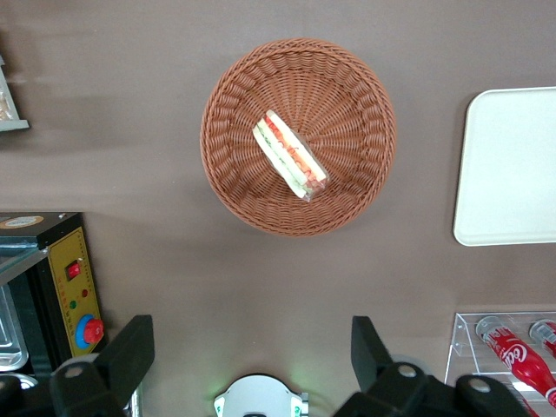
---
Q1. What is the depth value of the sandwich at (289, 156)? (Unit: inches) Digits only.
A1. 18.6

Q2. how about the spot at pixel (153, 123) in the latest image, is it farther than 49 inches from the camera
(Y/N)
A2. N

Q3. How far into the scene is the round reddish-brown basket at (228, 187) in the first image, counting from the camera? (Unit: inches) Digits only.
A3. 21.3

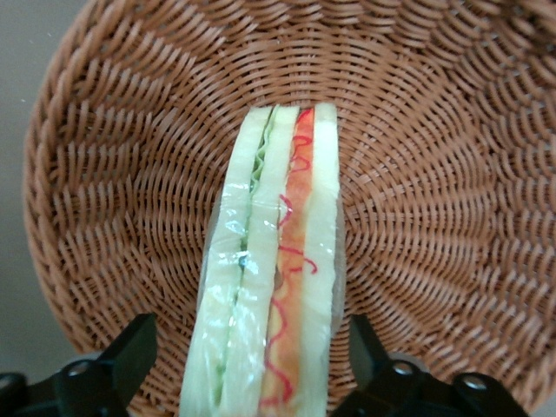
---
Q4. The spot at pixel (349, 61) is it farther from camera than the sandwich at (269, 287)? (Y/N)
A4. Y

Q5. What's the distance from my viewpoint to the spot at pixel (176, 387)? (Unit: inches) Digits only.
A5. 8.2

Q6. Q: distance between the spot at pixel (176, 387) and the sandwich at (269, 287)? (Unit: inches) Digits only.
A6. 5.2

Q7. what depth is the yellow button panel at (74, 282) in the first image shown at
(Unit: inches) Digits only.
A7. 22.2

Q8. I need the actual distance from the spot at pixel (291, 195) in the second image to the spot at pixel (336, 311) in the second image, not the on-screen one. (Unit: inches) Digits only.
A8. 1.9

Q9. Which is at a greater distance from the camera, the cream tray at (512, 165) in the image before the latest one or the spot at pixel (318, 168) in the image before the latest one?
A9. cream tray at (512, 165) in the image before the latest one

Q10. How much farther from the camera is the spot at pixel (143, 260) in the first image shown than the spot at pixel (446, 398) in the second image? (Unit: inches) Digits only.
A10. 20.8

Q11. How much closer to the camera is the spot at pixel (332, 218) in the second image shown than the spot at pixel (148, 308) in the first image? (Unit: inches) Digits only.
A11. 20.5

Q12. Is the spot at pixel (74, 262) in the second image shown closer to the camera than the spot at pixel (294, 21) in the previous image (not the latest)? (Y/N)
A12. Y

